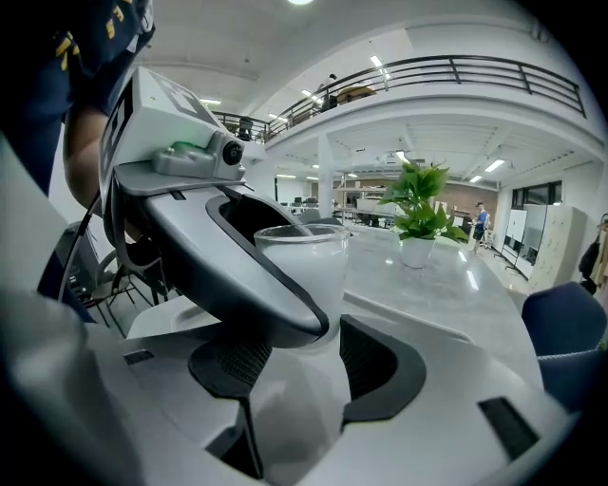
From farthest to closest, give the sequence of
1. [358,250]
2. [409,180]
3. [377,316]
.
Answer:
[358,250] > [409,180] > [377,316]

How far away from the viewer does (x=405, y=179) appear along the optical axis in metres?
0.33

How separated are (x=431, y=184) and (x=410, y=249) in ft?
0.63

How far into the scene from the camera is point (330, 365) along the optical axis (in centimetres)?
12.7

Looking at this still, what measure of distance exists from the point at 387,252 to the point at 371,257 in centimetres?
10.8

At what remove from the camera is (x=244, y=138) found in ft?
11.96

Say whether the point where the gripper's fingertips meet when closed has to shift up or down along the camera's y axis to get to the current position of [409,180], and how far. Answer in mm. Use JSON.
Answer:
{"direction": "up", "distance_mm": 200}

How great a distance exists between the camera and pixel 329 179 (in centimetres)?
290.1

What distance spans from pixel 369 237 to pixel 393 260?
31.5cm

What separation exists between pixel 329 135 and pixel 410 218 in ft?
10.49

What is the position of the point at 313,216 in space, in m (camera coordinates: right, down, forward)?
(0.112, -0.382, 2.011)

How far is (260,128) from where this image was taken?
3944mm

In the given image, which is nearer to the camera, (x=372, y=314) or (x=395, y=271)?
(x=372, y=314)

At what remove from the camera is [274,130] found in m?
3.82

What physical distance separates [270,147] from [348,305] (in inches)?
193.79

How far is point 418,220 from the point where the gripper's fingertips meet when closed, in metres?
0.44

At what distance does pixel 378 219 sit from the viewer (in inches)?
155.94

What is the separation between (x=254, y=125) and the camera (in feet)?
12.15

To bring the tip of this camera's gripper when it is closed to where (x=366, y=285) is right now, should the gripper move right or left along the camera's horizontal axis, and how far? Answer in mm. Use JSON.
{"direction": "right", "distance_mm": 150}

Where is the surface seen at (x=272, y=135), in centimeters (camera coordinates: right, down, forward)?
(-105.5, -347.8, 388.2)

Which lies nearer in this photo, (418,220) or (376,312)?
(376,312)

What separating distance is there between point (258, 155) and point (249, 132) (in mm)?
865

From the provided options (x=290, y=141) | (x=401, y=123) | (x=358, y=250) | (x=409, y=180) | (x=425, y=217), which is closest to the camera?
(x=409, y=180)

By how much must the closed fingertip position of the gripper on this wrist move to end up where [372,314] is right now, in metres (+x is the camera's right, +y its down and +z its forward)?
(0.115, 0.060, 0.095)

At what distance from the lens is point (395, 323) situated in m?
0.18

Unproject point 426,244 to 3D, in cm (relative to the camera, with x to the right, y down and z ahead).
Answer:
(34.6, 0.2, 33.8)

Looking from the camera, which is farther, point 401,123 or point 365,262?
point 401,123
